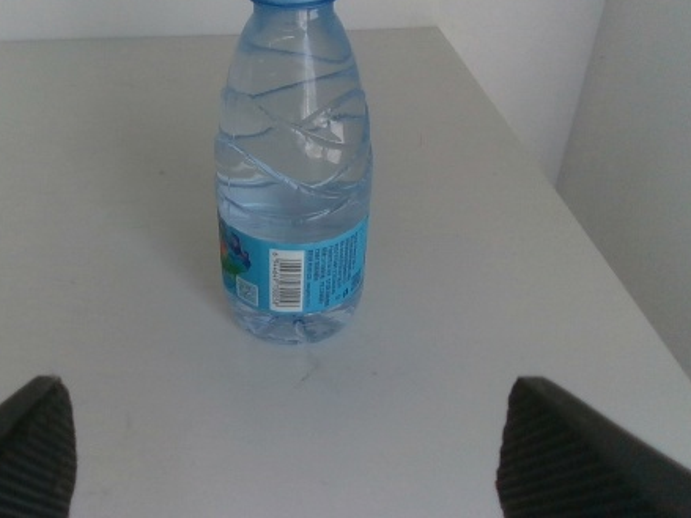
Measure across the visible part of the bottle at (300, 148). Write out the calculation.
Actual span ≈ 6.2 cm
Edge pixels: (214, 148), (372, 148)
Span in pixels = 372 − 214 = 158 px
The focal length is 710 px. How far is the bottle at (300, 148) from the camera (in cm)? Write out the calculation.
Distance = focal length × actual span / span in pixels = 710 × 6.2 / 158 = 27.9 cm
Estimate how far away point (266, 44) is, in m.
0.249
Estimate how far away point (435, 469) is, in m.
0.274
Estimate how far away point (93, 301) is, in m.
0.348
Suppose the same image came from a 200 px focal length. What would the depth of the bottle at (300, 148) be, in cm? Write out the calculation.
Distance = focal length × actual span / span in pixels = 200 × 6.2 / 158 = 7.8 cm
